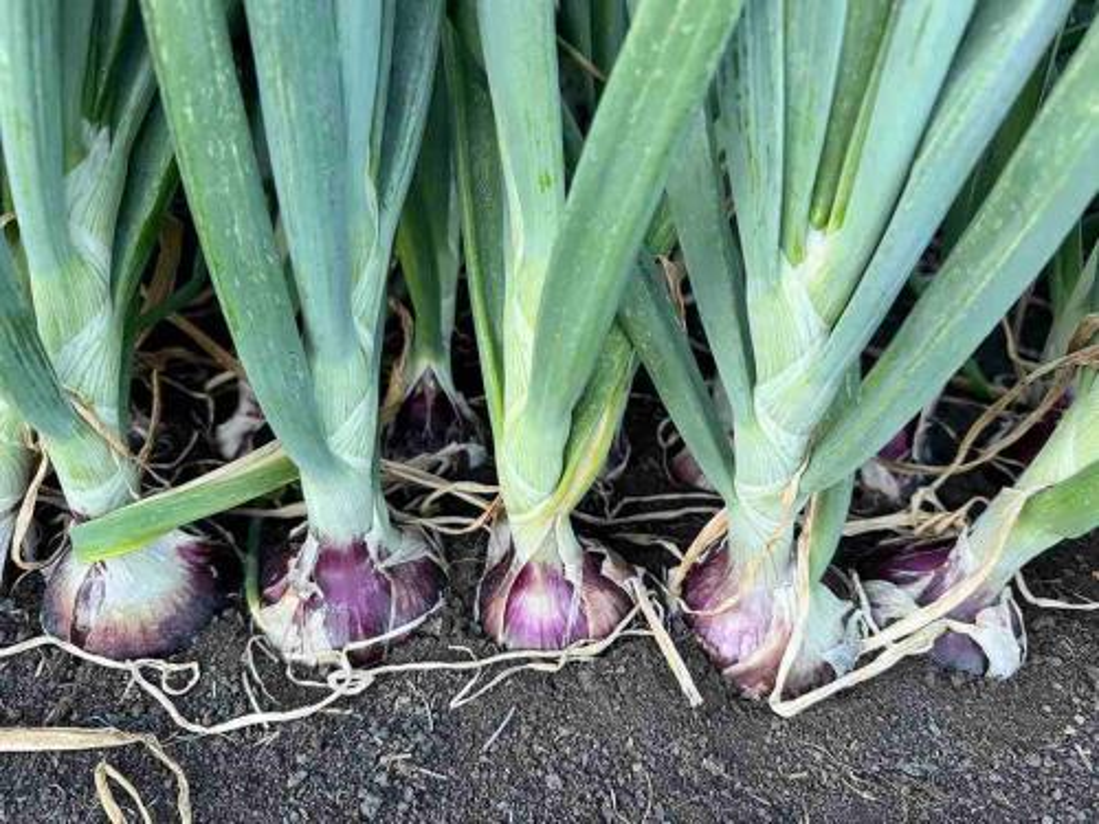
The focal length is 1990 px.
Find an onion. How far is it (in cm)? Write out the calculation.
Pixel: (135, 598)
Edge pixels: (42, 618), (223, 581)
Span in pixels = √((223 - 42)² + (618 - 581)²) = 185 px
True span ≈ 7.5 cm
Distance = focal length · true span / span in pixels = 1990 · 7.5 / 185 = 80.7 cm
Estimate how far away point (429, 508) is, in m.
0.866
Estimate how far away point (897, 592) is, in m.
0.818
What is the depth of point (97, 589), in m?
0.804
